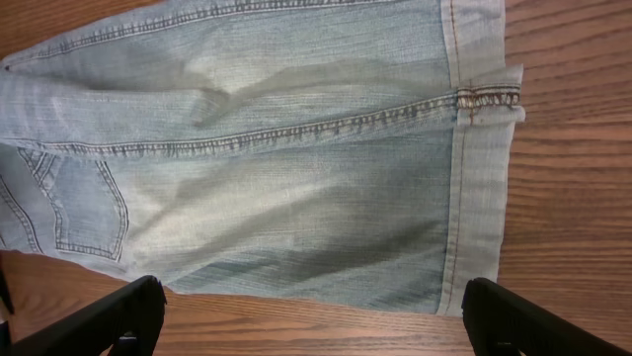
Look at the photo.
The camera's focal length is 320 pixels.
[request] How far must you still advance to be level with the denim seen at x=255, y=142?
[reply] Around 18.6cm.
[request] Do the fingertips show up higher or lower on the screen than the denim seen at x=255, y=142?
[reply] Lower.
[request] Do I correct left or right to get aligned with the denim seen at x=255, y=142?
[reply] Left.
